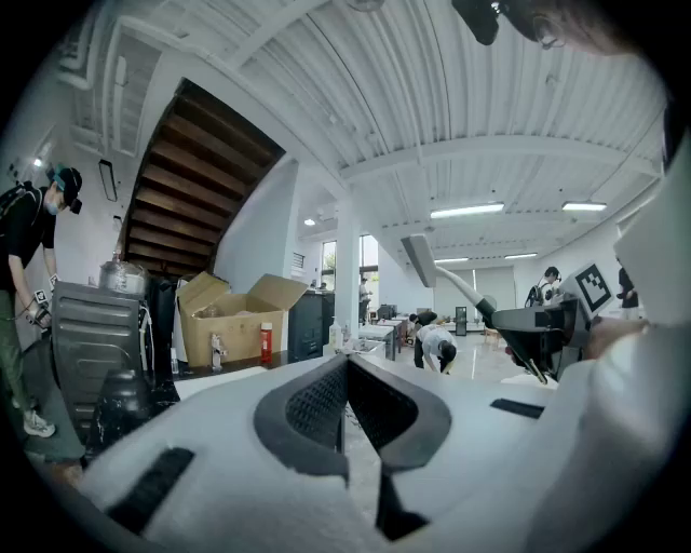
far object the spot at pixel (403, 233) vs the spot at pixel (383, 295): the spot at pixel (383, 295)
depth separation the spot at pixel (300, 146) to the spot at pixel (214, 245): 0.63 meters
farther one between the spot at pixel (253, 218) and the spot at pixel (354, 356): the spot at pixel (253, 218)
